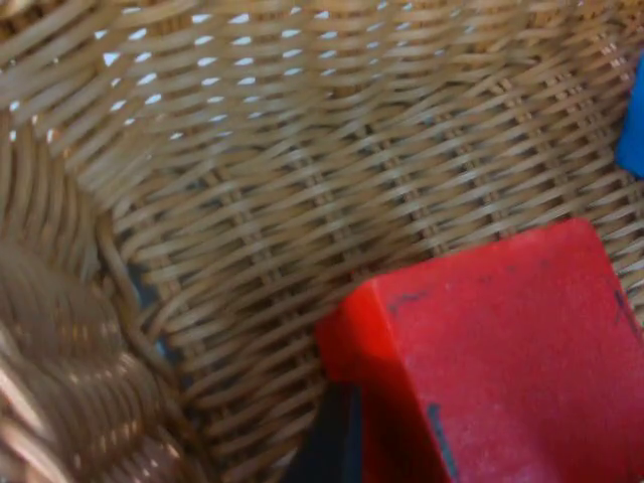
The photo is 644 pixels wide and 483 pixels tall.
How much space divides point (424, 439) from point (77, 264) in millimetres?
78

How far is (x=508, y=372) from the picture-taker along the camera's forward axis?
4.32 inches

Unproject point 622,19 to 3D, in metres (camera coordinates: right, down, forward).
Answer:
(0.099, -0.078, 0.209)

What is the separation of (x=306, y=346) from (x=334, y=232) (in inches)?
1.24

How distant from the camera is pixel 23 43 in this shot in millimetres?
106

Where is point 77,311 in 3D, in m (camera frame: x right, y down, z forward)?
(-0.048, 0.011, 0.120)

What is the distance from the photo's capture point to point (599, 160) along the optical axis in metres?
0.194

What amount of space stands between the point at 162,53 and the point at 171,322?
0.060 meters

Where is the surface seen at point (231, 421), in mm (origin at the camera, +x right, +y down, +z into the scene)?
(-22, 39, 143)

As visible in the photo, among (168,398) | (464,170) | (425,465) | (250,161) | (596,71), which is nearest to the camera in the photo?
(425,465)

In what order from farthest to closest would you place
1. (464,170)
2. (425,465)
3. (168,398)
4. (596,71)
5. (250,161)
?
1. (596,71)
2. (464,170)
3. (250,161)
4. (168,398)
5. (425,465)

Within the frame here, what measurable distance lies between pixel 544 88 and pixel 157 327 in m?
0.138

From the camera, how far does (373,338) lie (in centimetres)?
11.4

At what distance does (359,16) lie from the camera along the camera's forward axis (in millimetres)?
144

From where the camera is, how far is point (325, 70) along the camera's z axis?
0.154 meters

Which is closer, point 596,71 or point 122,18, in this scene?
point 122,18

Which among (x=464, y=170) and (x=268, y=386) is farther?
(x=464, y=170)

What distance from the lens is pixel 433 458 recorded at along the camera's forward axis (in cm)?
10.4

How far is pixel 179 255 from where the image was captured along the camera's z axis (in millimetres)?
150

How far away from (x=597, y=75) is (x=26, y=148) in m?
0.172

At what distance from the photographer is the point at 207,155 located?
0.154m

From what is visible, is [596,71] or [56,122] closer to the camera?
[56,122]

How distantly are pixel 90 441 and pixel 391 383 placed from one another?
5.1 cm
